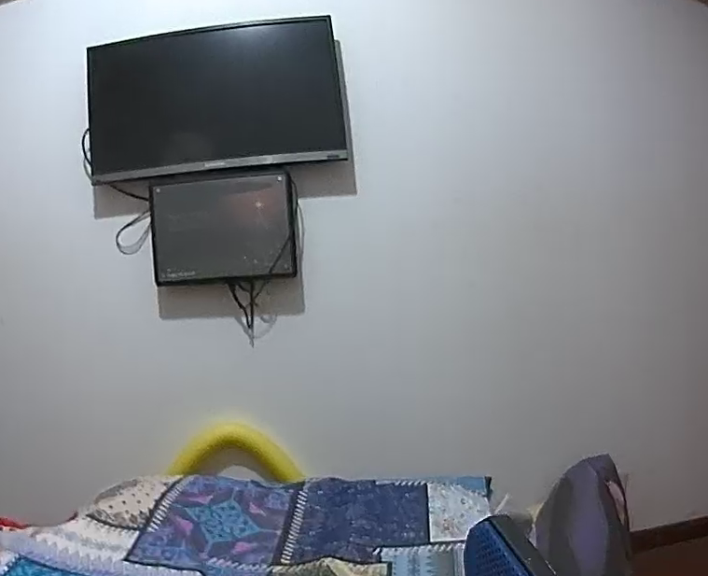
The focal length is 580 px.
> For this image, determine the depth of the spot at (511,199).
around 1.66 m
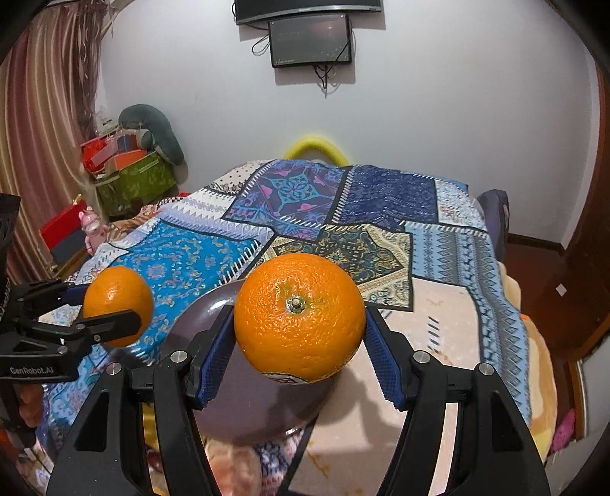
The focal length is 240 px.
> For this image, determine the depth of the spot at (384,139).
around 1.08 m
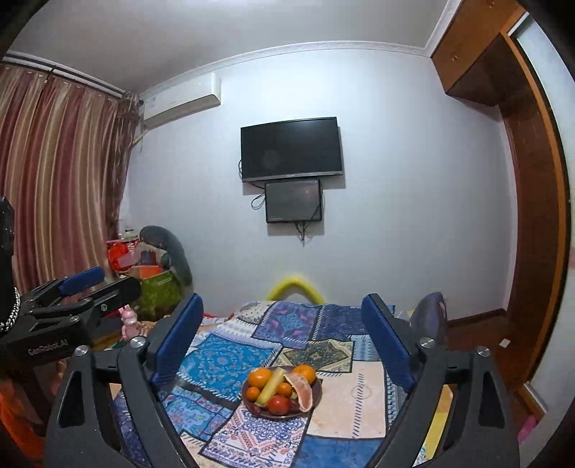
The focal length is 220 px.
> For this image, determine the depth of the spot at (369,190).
around 1.48 m
